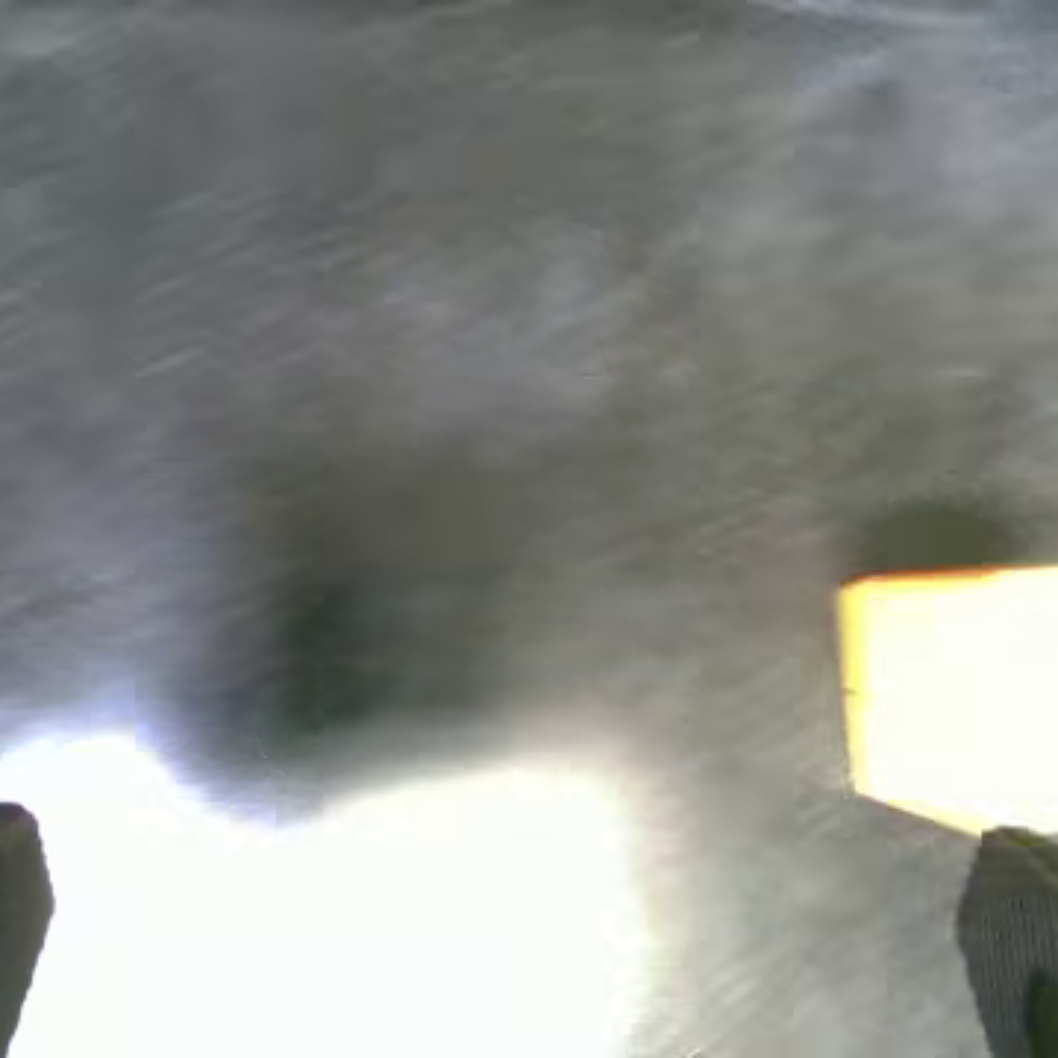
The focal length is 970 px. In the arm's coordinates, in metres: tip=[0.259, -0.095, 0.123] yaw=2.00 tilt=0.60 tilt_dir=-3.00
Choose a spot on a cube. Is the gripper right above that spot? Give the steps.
Cube: at (1033, 692)
Spot straight below the gripper: (410, 714)
Offset right in the image ≈ 0.117 m
Offset up in the image ≈ 0.010 m
Image right, in the arm's axes = (cos(yaw), sin(yaw)) = (cos(2.00), sin(2.00)) = (-0.416, 0.909)
Image up, in the arm's axes = (-sin(yaw), cos(yaw)) = (-0.909, -0.416)
Move = offset right × image right + offset up × image up = 0.117 × (-0.416, 0.909) + 0.010 × (-0.909, -0.416) = (-0.058, 0.102) m
Goal = tip + move = (0.259, -0.095) + (-0.058, 0.102) = (0.201, 0.007) m
Length of the move = √((-0.058)² + 0.102²) = 0.117 m
Lined up (within 0.02 m)? 0.117 ≥ 0.02, so no
